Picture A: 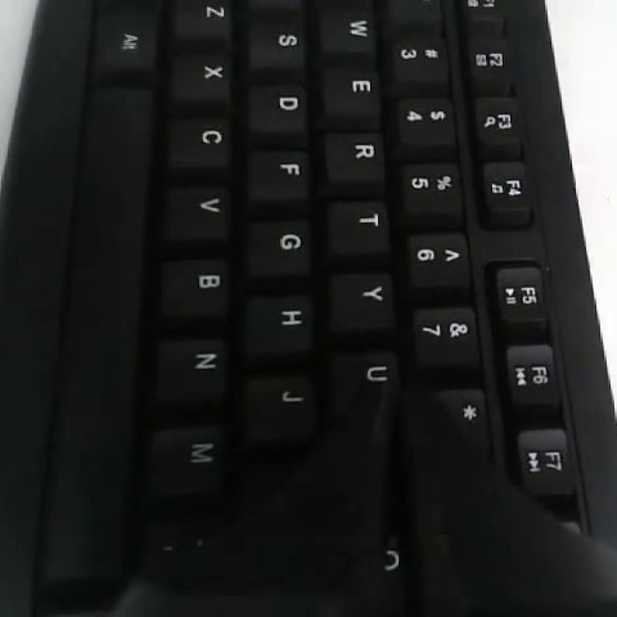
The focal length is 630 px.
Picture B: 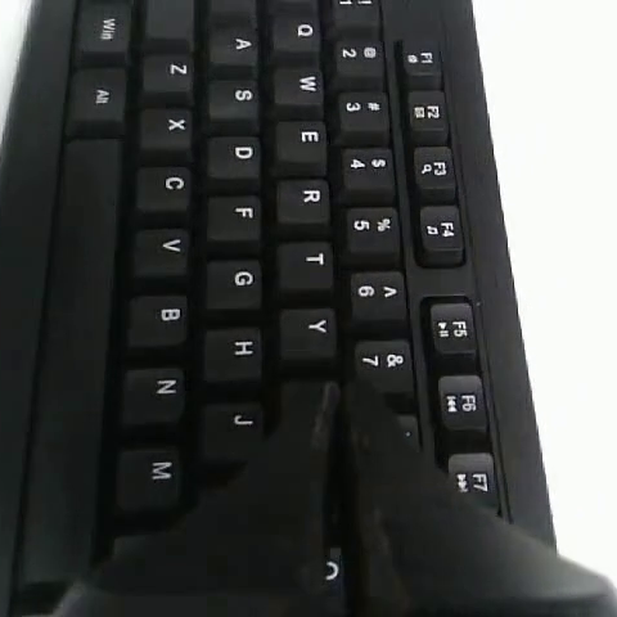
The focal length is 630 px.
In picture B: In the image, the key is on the left.
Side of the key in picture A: right.
